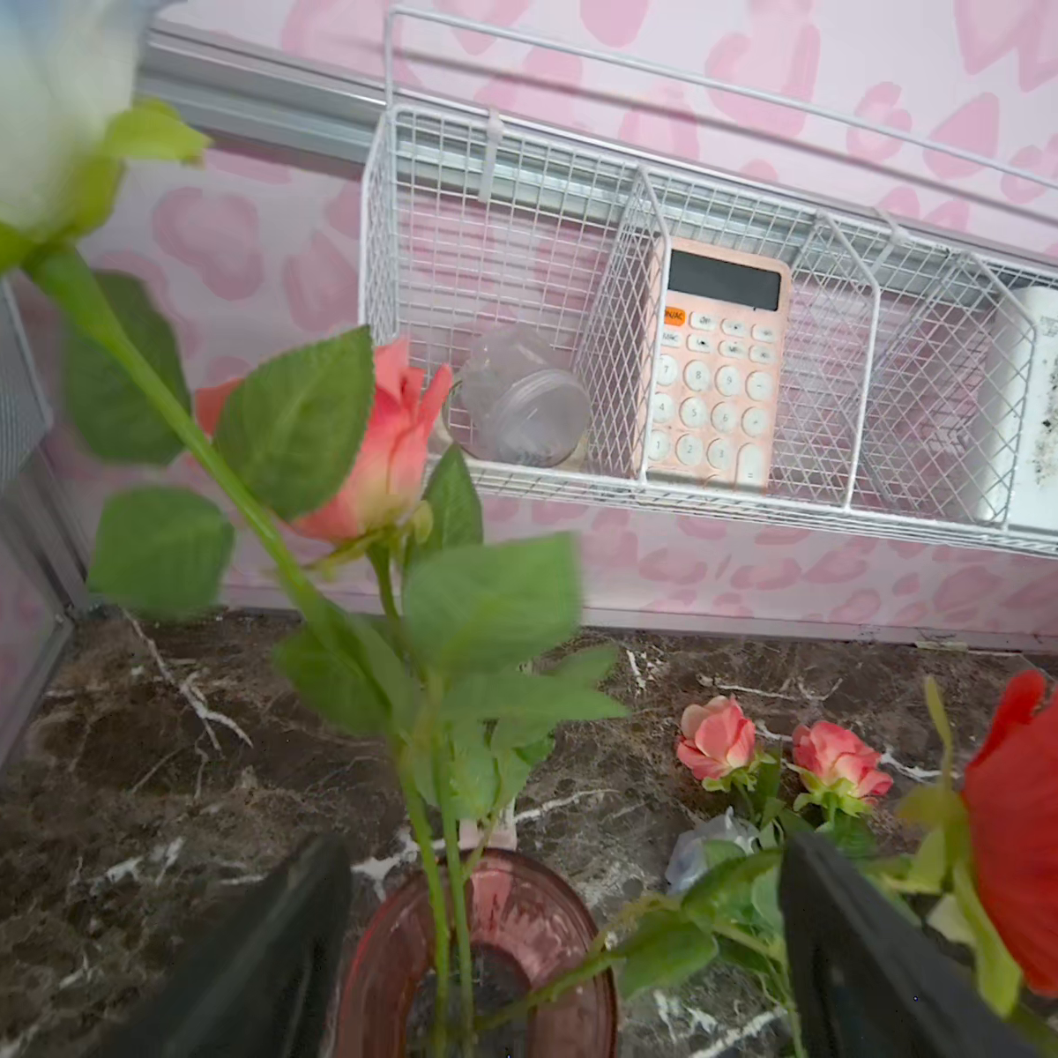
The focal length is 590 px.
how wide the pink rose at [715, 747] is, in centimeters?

Around 6.6 centimeters.

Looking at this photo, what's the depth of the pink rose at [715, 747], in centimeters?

Around 49.7 centimeters.

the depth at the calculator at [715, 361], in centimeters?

Around 32.2 centimeters.

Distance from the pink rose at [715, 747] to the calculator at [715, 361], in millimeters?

Around 314 millimeters.

